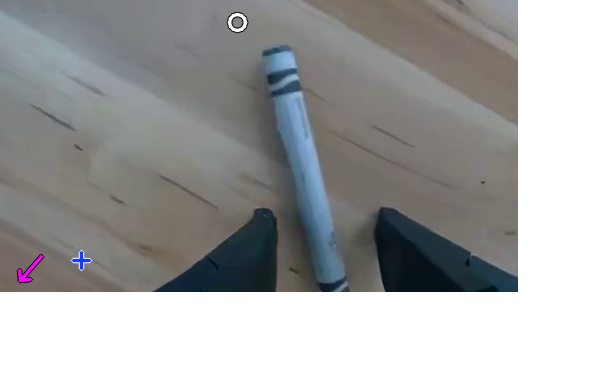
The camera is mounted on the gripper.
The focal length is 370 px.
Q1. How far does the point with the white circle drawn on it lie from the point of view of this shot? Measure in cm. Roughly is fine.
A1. 11 centimeters

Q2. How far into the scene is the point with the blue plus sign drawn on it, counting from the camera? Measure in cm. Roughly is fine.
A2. 12 centimeters

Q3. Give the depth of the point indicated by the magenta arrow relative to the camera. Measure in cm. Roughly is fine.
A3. 12 centimeters

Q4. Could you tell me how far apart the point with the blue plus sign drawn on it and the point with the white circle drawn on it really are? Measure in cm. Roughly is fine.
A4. 9 centimeters

